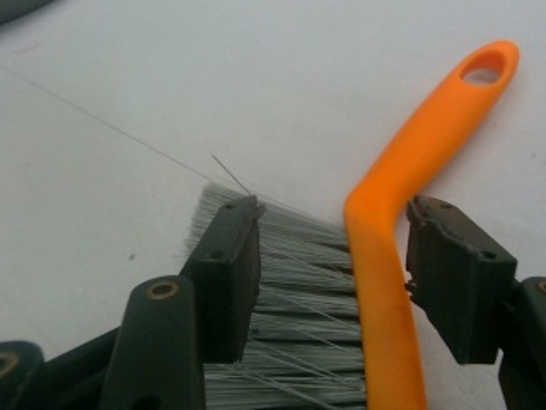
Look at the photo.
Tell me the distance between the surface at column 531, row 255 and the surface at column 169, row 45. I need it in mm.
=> 222
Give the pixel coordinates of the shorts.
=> not found
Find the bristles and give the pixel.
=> column 299, row 282
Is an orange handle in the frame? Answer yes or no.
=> yes
